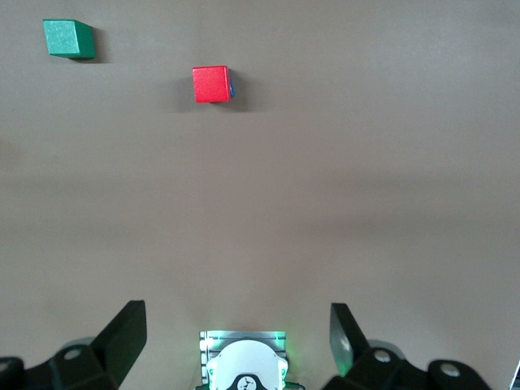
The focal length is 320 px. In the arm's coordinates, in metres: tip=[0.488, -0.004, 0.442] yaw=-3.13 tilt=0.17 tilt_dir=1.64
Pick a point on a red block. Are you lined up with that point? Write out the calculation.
Red block: at (212, 80)
Where the gripper would land: (251, 161)
Error right in the picture ≈ -0.052 m
Error up in the picture ≈ 0.139 m
Picture right, in the arm's axes = (cos(yaw), sin(yaw)) = (cos(-3.13), sin(-3.13)) = (-1.000, -0.012)
Picture up, in the arm's axes = (-sin(yaw), cos(yaw)) = (0.012, -1.000)
Move = error right × picture right + error up × picture up = -0.052 × (-1.000, -0.012) + 0.139 × (0.012, -1.000) = (0.054, -0.138) m
New position = tip + move = (0.488, -0.004) + (0.054, -0.138) = (0.542, -0.142) m
Distance to move = √(0.054² + (-0.138)²) = 0.148 m
Lined up (within 0.02 m)? 0.148 ≥ 0.02, so no
